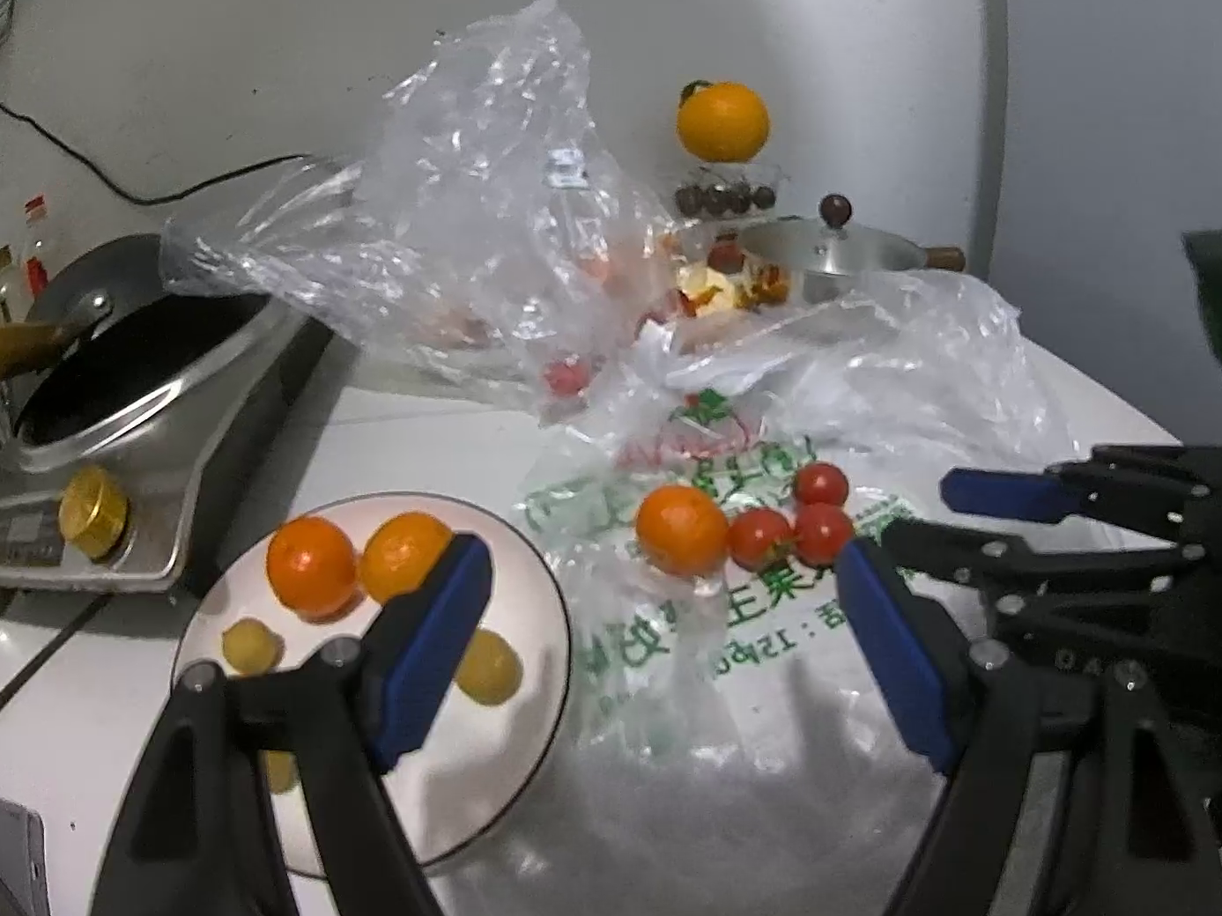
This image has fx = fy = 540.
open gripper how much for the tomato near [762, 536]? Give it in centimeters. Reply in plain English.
The tomato near [762, 536] is roughly 2.9 centimeters across.
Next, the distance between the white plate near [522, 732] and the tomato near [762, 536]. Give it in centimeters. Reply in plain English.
From the white plate near [522, 732] to the tomato near [762, 536] it is 12.5 centimeters.
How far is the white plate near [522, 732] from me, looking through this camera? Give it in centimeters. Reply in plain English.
In camera coordinates, the white plate near [522, 732] has a depth of 15.3 centimeters.
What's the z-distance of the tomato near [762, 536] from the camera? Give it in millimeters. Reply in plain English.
The tomato near [762, 536] lies at roughly 222 millimeters from the camera.
